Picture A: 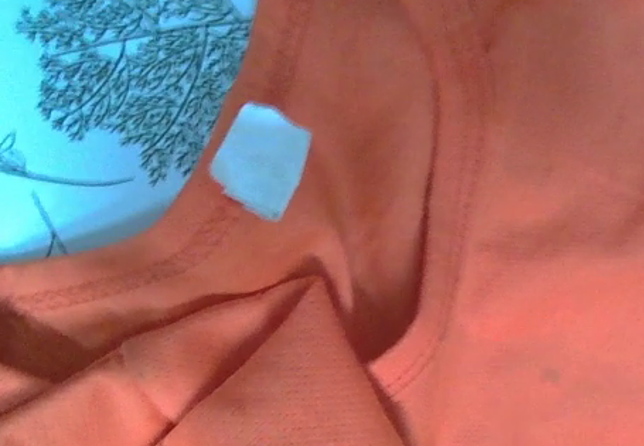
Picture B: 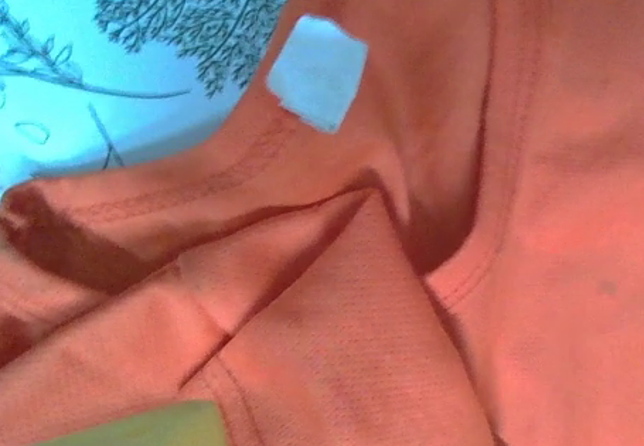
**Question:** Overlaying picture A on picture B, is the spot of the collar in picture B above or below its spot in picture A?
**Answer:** above

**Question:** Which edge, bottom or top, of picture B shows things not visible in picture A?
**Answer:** bottom

